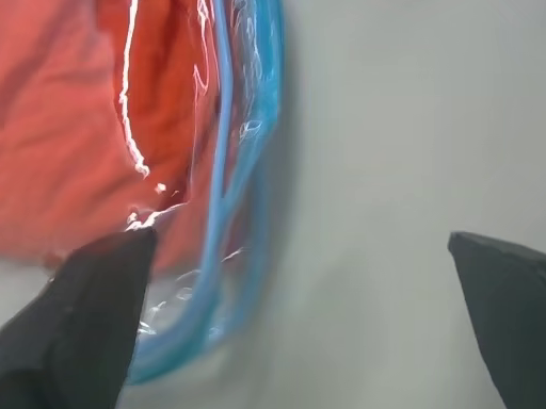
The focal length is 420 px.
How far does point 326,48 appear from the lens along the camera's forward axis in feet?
0.577

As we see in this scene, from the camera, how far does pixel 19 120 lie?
0.157 metres

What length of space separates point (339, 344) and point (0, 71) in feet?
0.523

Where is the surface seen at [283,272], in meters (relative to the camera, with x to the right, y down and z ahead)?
(0.004, 0.024, 0.149)

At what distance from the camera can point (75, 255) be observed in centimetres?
7.5

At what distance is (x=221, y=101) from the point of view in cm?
14.0

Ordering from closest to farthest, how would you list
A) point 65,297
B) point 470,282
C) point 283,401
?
1. point 65,297
2. point 470,282
3. point 283,401

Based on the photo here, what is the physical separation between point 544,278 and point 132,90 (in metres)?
0.135

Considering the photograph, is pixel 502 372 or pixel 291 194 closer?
pixel 502 372

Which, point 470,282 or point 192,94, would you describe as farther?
point 192,94

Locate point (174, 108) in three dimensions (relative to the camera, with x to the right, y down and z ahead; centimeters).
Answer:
(-3.3, -3.3, 14.4)

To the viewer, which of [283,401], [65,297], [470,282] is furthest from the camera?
[283,401]

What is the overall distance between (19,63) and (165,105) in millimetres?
64

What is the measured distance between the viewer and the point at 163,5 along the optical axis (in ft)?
0.513

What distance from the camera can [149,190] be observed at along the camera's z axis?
13.7 centimetres

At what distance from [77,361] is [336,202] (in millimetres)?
107

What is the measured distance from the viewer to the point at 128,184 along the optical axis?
0.140 meters

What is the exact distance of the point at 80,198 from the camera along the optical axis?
0.474ft

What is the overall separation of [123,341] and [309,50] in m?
0.142

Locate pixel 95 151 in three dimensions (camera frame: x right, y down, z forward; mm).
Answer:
(-62, -18, 147)

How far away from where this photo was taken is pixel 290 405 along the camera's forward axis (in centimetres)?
13.4

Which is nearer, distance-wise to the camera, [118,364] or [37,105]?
[118,364]
